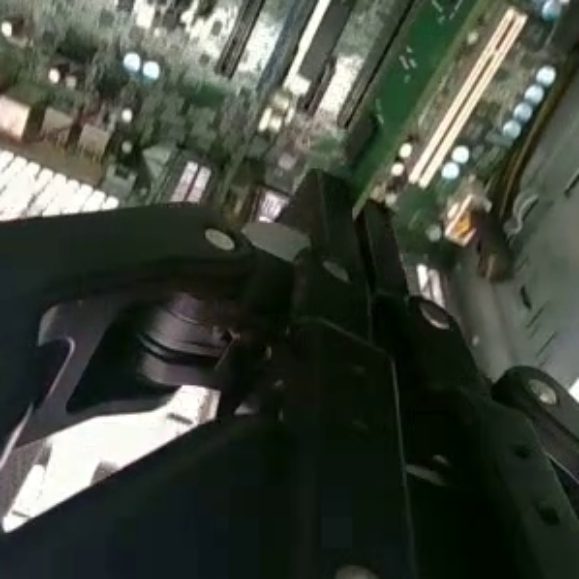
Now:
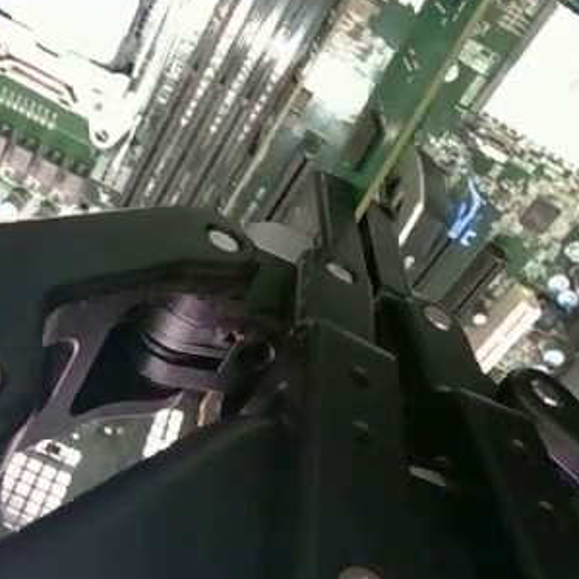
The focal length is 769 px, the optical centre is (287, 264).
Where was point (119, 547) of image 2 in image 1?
on the gripper
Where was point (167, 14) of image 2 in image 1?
out of view
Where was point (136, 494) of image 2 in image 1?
on the gripper
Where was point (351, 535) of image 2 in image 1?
on the gripper
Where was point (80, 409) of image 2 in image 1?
on the gripper
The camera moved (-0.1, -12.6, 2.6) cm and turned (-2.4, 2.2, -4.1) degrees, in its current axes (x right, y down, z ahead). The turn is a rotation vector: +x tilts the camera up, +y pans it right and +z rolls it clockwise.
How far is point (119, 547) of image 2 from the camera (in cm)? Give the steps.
Match in image 1: it moves with the camera, so can't triangulate
Depth ≈ 6.5 cm
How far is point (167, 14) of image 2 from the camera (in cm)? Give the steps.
Match in image 1: out of view, so can't triangulate
Depth ≈ 25.2 cm
